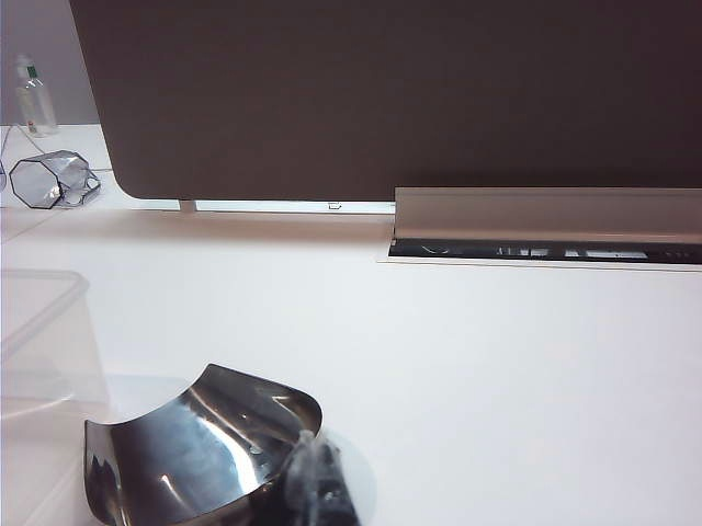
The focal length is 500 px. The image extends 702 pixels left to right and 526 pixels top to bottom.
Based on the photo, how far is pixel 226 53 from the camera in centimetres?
62.0

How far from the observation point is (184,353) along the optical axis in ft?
1.404

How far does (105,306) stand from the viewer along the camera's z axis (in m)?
0.506

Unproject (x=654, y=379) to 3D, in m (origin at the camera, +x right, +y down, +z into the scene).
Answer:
(0.224, 0.089, 0.378)

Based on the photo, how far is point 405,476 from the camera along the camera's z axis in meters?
0.305

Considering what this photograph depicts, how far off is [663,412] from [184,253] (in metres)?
0.519

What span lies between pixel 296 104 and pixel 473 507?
1.678ft

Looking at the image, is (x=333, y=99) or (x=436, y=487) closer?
(x=436, y=487)

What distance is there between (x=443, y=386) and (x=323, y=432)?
99 millimetres

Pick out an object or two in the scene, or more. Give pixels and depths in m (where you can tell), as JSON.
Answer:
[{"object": "box", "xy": [38, 330], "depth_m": 0.307}, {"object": "cable tray", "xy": [548, 225]}]

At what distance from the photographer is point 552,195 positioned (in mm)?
620

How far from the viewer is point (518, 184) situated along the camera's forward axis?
647mm

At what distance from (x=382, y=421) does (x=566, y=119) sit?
17.46 inches

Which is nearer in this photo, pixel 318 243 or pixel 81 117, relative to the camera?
pixel 318 243

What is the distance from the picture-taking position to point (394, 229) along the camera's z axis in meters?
0.662

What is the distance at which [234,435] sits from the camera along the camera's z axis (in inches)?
13.31

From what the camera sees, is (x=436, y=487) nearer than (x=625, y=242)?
Yes

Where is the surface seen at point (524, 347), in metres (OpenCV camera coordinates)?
(0.140, 0.072, 0.418)
